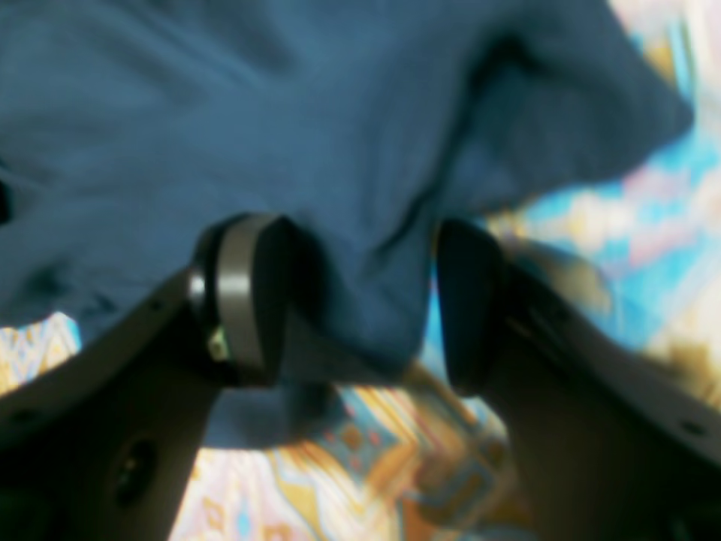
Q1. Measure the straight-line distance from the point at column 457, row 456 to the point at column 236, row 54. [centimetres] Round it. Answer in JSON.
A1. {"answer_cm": 17}

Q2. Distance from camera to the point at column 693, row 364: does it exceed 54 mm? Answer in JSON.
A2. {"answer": true}

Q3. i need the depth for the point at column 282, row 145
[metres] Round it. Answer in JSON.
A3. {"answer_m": 0.14}

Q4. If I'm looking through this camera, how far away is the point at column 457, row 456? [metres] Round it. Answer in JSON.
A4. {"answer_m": 0.13}

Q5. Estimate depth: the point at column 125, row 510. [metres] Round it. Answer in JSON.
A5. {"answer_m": 0.07}

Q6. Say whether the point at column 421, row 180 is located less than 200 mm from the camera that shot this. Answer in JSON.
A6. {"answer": true}

